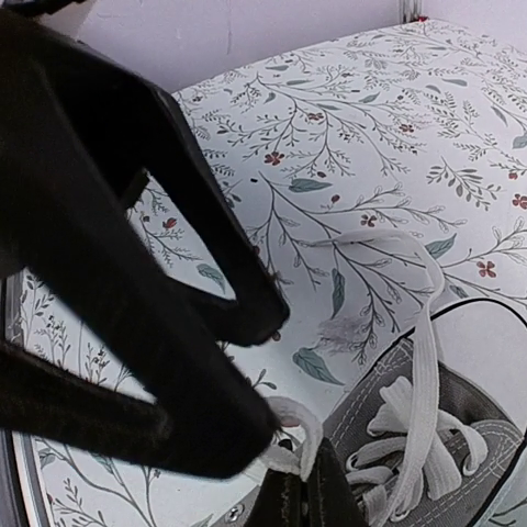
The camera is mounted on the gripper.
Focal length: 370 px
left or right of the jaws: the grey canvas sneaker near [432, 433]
Right for the grey canvas sneaker near [432, 433].

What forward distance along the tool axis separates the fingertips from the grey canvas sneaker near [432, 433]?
1.2 cm.

